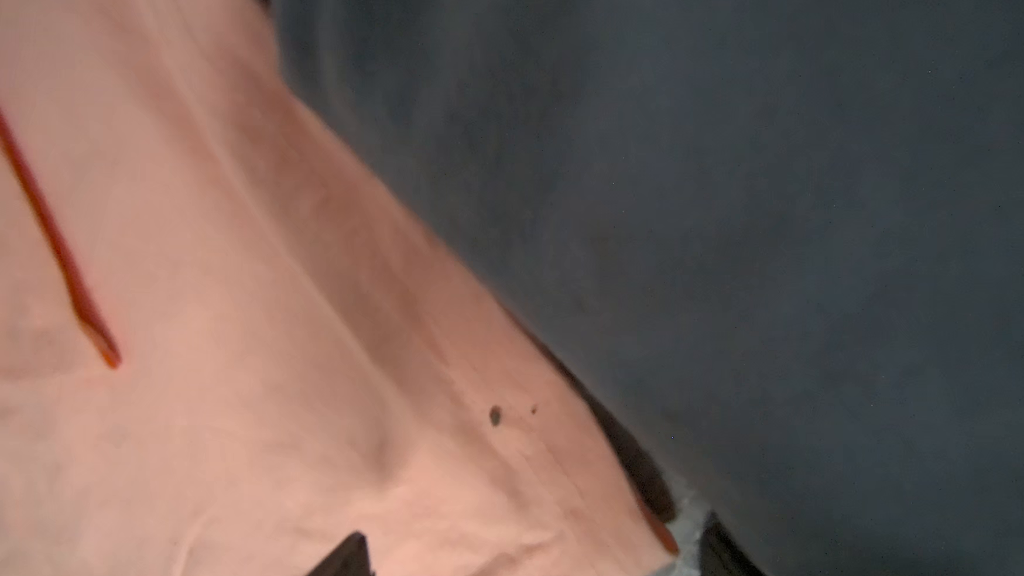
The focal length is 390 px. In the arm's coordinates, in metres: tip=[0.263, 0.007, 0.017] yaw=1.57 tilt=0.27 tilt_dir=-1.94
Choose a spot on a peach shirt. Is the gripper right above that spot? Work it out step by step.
Peach shirt: pixel (244, 401)
Spot straight below the gripper: (541, 524)
Error right in the image ≈ -0.085 m
Error up in the image ≈ 0.023 m
Image right, in the arm's axes = (cos(yaw), sin(yaw)) = (cos(1.57), sin(1.57)) = (0.001, 1.000)
Image up, in the arm's axes = (-sin(yaw), cos(yaw)) = (-1.000, 0.001)
Move = error right · image right + error up · image up = -0.085 · (0.001, 1.000) + 0.023 · (-1.000, 0.001) = (-0.023, -0.085) m
Target = tip + move = (0.263, 0.007) + (-0.023, -0.085) = (0.240, -0.078) m
Distance to move = √((-0.023)² + (-0.085)²) = 0.088 m
Lined up (within 0.02 m)? 0.088 ≥ 0.02, so no
